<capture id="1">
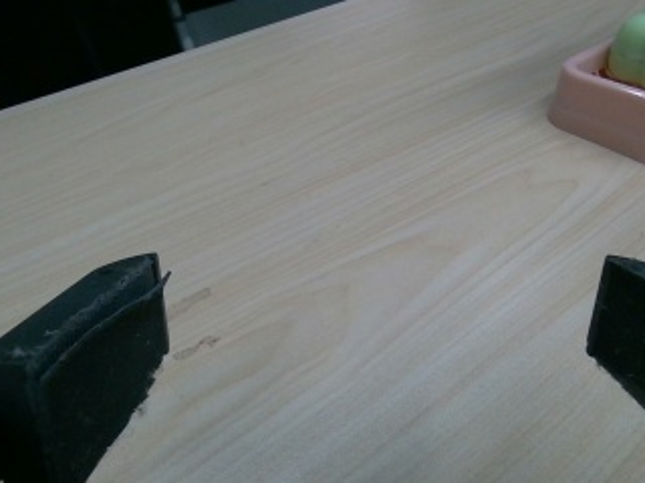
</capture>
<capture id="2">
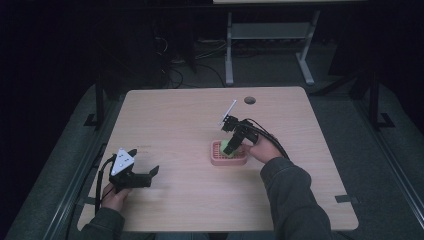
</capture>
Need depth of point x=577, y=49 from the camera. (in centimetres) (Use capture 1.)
about 33.0 centimeters
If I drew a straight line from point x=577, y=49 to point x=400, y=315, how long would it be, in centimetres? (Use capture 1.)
about 28.7 centimeters
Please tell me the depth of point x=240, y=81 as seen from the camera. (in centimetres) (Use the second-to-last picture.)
about 36.3 centimeters
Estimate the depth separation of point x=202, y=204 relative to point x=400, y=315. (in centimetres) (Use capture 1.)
about 7.1 centimeters
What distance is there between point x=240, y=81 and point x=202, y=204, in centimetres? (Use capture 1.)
about 15.8 centimeters
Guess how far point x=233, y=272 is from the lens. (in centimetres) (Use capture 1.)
about 21.0 centimeters
